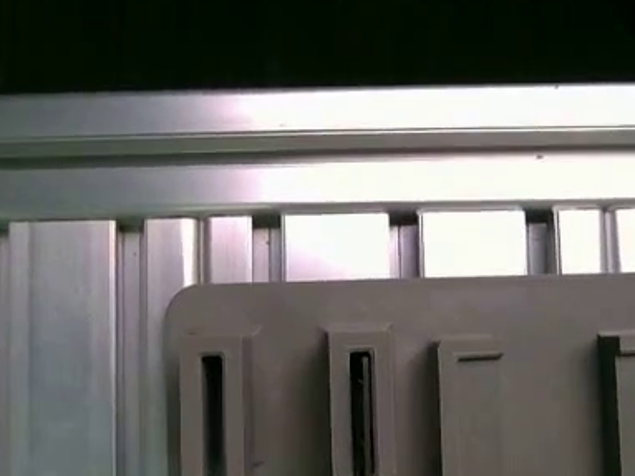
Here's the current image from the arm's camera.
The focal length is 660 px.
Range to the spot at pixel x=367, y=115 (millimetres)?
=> About 194 millimetres
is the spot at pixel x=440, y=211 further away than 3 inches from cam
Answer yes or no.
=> Yes
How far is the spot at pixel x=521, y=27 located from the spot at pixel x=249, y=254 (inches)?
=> About 37.8 inches
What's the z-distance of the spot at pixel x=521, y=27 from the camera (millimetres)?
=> About 1031 millimetres
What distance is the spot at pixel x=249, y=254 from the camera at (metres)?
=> About 0.188 metres
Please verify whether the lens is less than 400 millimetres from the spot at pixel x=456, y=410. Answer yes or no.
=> Yes
